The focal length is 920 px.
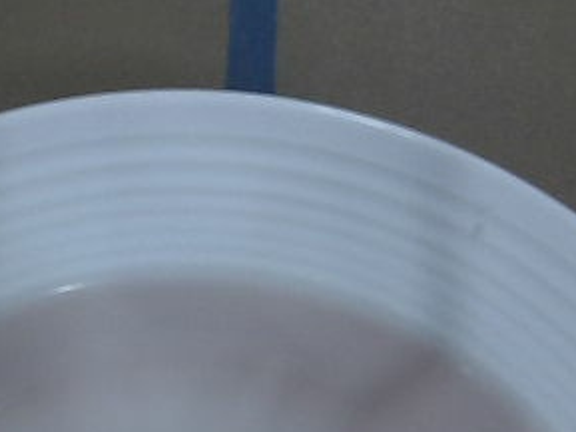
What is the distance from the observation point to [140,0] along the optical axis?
19.0 cm

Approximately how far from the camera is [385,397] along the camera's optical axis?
163 millimetres

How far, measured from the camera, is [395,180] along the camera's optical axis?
0.155 metres

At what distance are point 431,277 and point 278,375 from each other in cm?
3.1

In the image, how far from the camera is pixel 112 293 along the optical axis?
153mm

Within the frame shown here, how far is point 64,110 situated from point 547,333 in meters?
0.086

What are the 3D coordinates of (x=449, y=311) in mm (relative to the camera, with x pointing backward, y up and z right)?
(-157, -16, 26)

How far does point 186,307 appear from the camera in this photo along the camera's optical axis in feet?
0.511

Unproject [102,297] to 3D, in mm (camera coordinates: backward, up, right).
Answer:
(-152, -14, -31)

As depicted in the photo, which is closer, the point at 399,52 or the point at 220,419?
the point at 220,419

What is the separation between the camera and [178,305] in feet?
0.510

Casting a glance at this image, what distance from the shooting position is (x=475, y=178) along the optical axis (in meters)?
0.156

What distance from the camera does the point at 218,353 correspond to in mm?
160

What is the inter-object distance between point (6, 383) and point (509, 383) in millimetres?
85

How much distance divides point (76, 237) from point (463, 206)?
63 millimetres

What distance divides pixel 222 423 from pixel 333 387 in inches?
0.82

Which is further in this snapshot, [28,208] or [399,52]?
[399,52]

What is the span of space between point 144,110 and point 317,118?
2.8 cm

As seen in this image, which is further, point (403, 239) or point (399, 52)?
point (399, 52)

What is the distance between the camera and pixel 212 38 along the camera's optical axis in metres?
0.191

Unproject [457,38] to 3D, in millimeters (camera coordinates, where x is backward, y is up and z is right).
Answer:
(-199, 36, 34)
